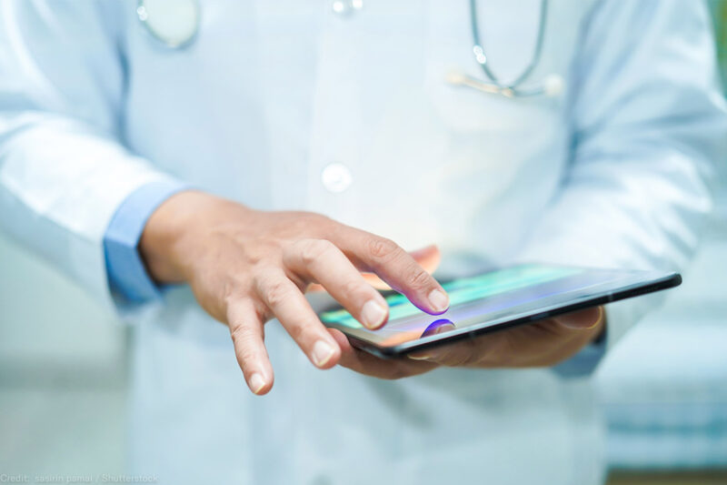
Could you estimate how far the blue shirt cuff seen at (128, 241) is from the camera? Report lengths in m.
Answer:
It's roughly 0.59 meters from the lens.
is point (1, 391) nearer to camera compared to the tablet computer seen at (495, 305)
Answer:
No
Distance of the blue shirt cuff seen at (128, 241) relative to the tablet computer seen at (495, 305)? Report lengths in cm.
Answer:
Straight line: 28 centimeters.
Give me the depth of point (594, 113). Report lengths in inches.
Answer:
I'd say 29 inches.
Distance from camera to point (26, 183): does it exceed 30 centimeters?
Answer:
Yes
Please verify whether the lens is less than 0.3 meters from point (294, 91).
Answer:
No
